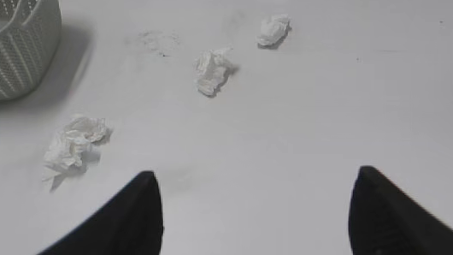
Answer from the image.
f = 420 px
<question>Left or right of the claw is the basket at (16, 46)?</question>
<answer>left</answer>
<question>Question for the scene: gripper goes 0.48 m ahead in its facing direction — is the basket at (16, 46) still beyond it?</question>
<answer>nope</answer>
